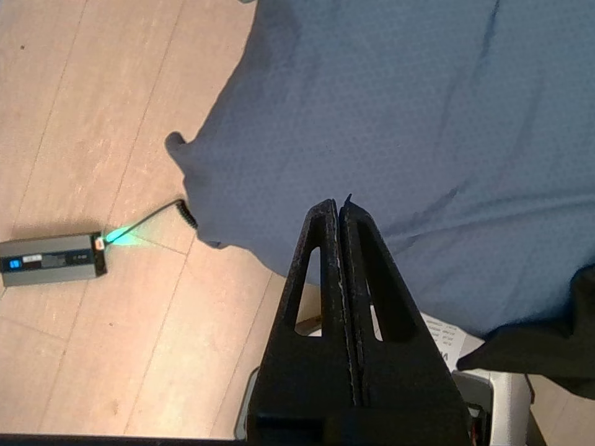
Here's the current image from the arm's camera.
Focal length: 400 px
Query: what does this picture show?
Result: a black gripper pointing over a blue cloth on a light wood floor, with a small grey and black device off to the left.
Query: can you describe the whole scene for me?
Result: it's a view looking down at a light wood floor with a big blue cloth spread over much of it. a grey and black box with a greenish light and a coiled cable sits on the left, and a black two-fingered gripper reaches in from the bottom. there's also some dark fabric on the right and some partly hidden equipment along the bottom.
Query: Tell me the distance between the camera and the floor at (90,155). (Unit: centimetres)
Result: Estimated at 100.0 centimeters.
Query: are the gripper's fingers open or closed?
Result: they look closed, with the tips together.
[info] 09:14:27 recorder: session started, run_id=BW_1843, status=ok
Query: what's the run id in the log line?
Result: the run id is BW_1843.
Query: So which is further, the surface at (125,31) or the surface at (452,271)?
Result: That's the surface at (125,31).
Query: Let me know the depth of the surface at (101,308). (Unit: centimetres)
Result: It's 102.7 centimeters away.
